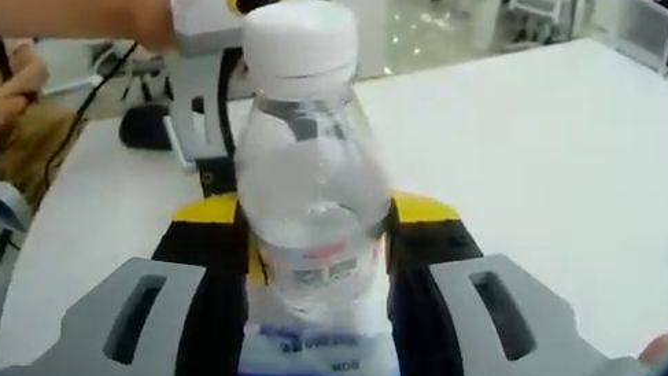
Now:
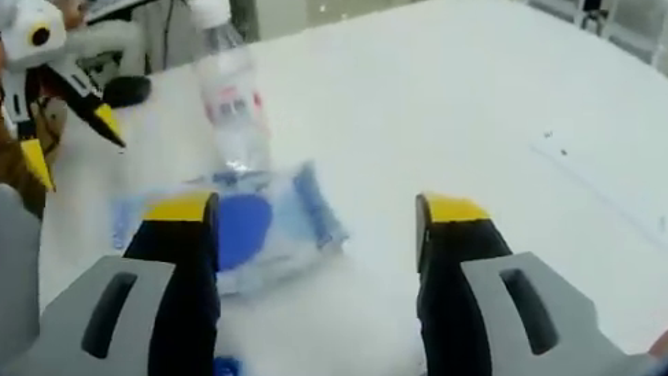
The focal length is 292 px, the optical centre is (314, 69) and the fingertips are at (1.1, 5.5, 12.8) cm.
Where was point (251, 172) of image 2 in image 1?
[329, 334]
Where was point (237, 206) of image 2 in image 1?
out of view
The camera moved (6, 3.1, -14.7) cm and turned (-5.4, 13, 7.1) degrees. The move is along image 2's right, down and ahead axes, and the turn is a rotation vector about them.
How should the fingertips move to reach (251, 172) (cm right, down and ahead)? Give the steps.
Match in image 1: (329, 334)
Lens distortion: too large to triangulate
Depth ≈ 27.5 cm
Right of the camera ≈ -6.3 cm
Down from the camera ≈ 10.3 cm
Offset = (right, down, depth) − fingertips = (-6.3, 10.3, 27.5) − (1.1, 5.5, 12.8) = (-7.4, 4.8, 14.7) cm
Between the fingers? no
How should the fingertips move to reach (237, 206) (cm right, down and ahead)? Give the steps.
Match in image 1: out of view, so can't triangulate
Depth ≈ 23.3 cm
Right of the camera ≈ -6.9 cm
Down from the camera ≈ 12.2 cm
Offset = (right, down, depth) − fingertips = (-6.9, 12.2, 23.3) − (1.1, 5.5, 12.8) = (-8.0, 6.7, 10.5) cm
Between the fingers? no
